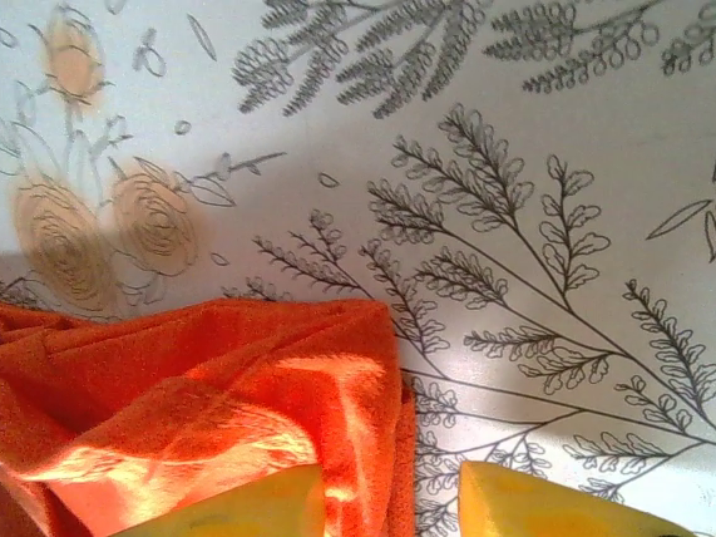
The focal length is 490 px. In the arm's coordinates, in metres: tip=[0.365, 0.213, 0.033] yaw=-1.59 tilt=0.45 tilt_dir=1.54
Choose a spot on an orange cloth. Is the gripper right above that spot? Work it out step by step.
Orange cloth: at (115, 425)
Going straight down, the gripper lands at: (429, 424)
Error right in the picture: about -0.060 m
Error up in the picture: about 0.004 m
Picture right, in the arm's axes = (cos(yaw), sin(yaw)) = (cos(-1.59), sin(-1.59)) = (-0.019, -1.000)
Picture up, in the arm's axes = (-sin(yaw), cos(yaw)) = (1.000, -0.019)
Move = error right * picture right + error up * picture up = -0.060 * (-0.019, -1.000) + 0.004 * (1.000, -0.019) = (0.005, 0.060) m
New position = tip + move = (0.365, 0.213) + (0.005, 0.060) = (0.370, 0.273) m
Distance to move = sqrt(0.005^2 + 0.060^2) = 0.060 m
Lined up (within 0.02 m)? 0.060 >= 0.02, so no
